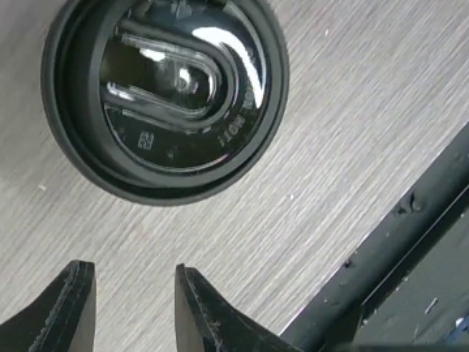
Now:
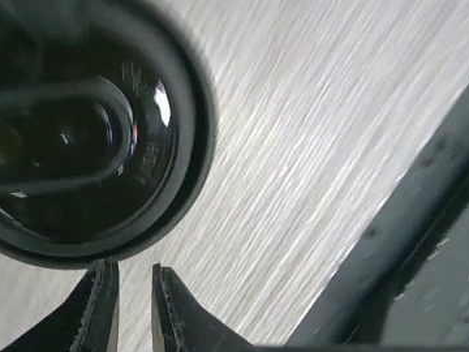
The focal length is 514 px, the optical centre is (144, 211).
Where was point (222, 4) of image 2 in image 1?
hidden
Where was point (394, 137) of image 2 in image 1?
[382, 184]
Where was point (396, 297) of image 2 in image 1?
[364, 321]
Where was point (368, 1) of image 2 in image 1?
[379, 70]
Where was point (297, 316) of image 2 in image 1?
[281, 326]
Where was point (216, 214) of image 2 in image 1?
[231, 225]
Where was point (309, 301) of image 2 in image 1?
[293, 315]
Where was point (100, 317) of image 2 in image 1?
on the gripper
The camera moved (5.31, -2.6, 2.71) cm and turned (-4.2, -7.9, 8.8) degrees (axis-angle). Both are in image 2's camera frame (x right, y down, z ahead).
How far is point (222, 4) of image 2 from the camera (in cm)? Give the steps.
Match in image 1: hidden, so can't triangulate
Estimated depth ≈ 23.0 cm
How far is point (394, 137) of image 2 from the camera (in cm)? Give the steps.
Match in image 1: (382, 184)
Lens distortion: small
With the camera's turn undone = (382, 184) rotated by (4.2, 7.9, -8.8) degrees = (466, 97)
Shift in x = 466 - 394 = 72 px
Pixels from centre = 466 - 144 = 322 px
Depth = (focal length × move right - pixels from centre × move ahead) / shift = (514 × 5.31 - 322 × 2.71) / 72 = (2729.34 - 872.62) / 72 = 1856.72 / 72 = 25.8 cm
